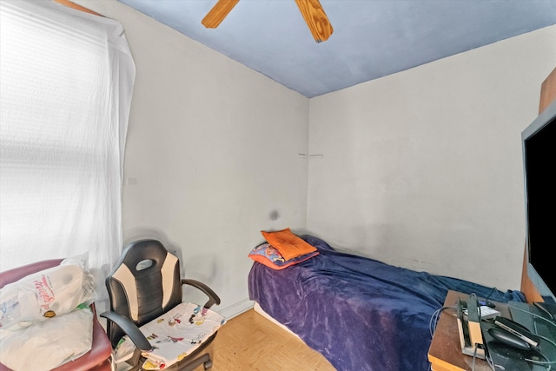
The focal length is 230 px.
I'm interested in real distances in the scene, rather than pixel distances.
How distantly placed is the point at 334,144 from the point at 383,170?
0.74 meters

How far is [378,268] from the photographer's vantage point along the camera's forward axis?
229 cm

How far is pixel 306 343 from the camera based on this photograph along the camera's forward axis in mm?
1954

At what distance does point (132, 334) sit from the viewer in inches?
45.4

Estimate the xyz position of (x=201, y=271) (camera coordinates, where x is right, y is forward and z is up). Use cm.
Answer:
(-72, 214, -80)

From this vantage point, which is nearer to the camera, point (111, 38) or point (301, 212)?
point (111, 38)

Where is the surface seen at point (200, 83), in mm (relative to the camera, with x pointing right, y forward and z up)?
(-713, 2102, 933)

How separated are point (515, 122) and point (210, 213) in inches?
110

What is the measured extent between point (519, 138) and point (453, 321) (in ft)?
5.85

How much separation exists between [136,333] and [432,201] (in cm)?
265

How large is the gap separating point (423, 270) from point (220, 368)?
2129 millimetres

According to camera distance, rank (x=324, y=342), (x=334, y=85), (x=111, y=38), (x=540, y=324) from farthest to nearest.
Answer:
(x=334, y=85) → (x=324, y=342) → (x=111, y=38) → (x=540, y=324)

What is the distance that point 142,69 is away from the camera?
1.74m

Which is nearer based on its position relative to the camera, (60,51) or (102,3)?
(60,51)

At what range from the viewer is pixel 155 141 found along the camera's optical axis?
6.00 ft

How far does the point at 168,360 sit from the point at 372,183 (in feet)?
8.18

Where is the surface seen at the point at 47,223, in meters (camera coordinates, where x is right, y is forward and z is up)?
(-1.28, 1.27, -0.21)

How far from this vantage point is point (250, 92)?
2549 mm

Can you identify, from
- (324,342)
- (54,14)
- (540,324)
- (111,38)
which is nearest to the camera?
(540,324)

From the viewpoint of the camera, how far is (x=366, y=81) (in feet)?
9.09

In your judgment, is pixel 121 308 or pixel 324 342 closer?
pixel 121 308

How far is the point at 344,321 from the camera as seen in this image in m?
1.73

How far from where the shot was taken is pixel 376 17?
171cm
